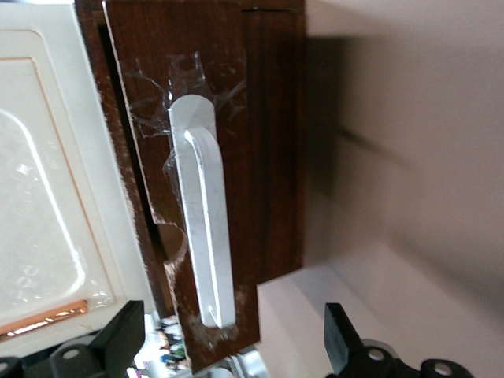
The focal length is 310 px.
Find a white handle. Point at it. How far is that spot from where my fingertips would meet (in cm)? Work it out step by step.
Where the fingertips would meet: pixel (231, 291), depth ≈ 16.3 cm
White handle: pixel (198, 157), depth ≈ 18.8 cm
Ahead = object depth - fingertip depth = 18.8 - 16.3 = 2.5 cm
Right of the fingertips ≈ -2.2 cm
Down from the fingertips ≈ -7.4 cm
Total distance = √(ahead² + right² + down²) = √(2.5² + (-2.2)² + (-7.4)²) = 8.1 cm
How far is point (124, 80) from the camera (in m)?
0.18
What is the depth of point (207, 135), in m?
0.20
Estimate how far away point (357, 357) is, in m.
0.11
